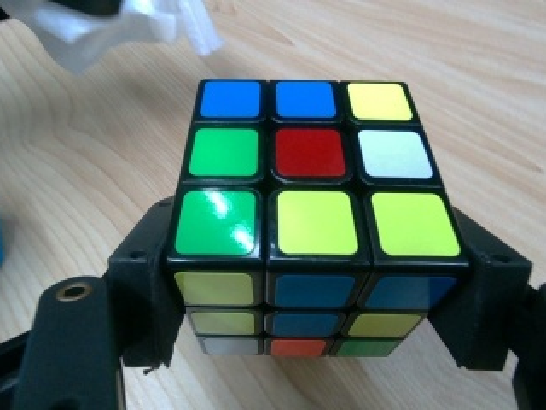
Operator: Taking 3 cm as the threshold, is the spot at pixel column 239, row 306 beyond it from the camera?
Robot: yes
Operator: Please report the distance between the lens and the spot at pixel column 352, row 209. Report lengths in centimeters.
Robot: About 6.7 cm.
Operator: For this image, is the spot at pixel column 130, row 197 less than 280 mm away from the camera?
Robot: yes
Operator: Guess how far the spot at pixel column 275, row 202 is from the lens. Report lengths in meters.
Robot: About 0.068 m from the camera.
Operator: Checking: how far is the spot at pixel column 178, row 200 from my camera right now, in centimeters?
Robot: Somewhere near 6.8 cm.
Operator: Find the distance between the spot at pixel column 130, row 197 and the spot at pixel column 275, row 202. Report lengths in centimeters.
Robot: Looks like 14.6 cm.
